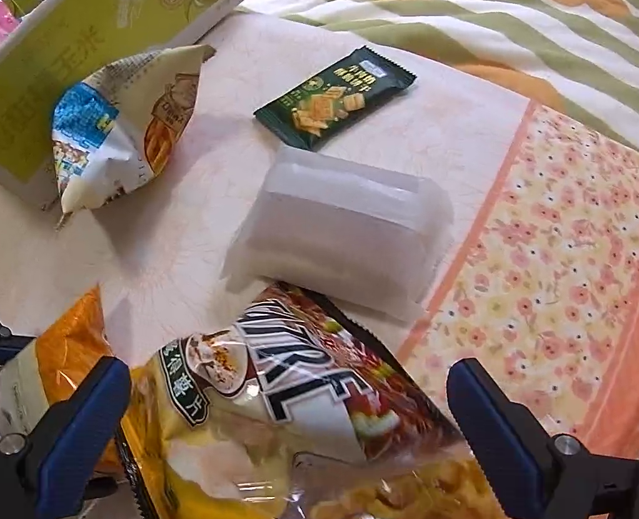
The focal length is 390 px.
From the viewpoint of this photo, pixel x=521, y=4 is 49 centimeters away.
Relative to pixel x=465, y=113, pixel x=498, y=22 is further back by 25 centimeters.
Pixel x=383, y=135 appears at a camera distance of 22 centimeters.
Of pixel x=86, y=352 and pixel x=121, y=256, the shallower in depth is pixel x=86, y=352.
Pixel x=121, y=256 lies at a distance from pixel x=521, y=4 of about 70 centimeters.
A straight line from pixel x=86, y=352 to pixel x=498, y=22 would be 65 centimeters long.
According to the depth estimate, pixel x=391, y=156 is 21 centimeters from the camera.
